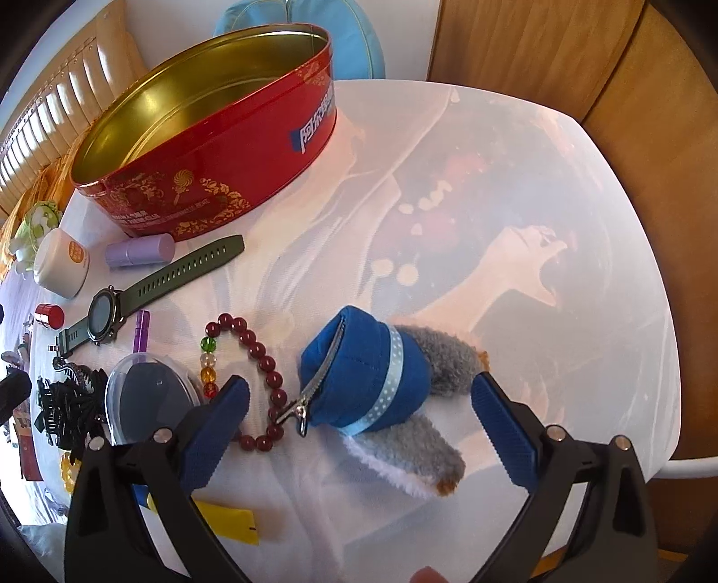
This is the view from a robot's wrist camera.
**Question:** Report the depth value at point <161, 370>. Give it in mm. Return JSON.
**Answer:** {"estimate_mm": 125}

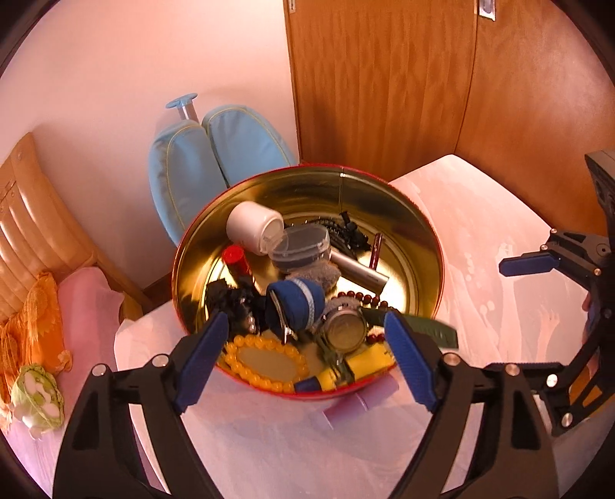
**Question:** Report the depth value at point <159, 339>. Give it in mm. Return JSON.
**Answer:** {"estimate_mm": 242}

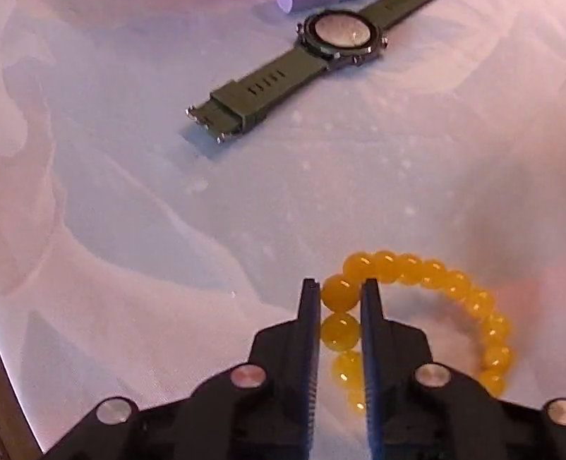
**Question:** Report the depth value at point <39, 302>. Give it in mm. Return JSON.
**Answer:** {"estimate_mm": 156}

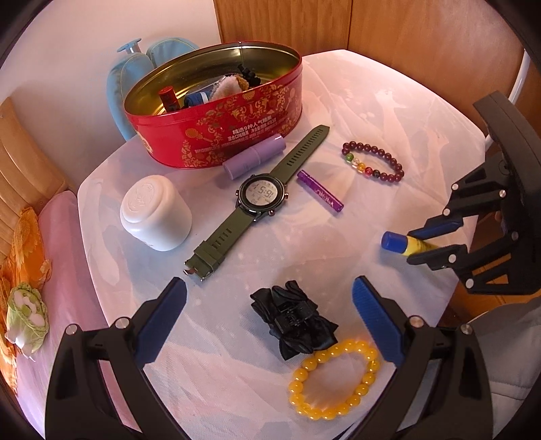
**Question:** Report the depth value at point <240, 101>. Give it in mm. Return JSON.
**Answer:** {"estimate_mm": 172}

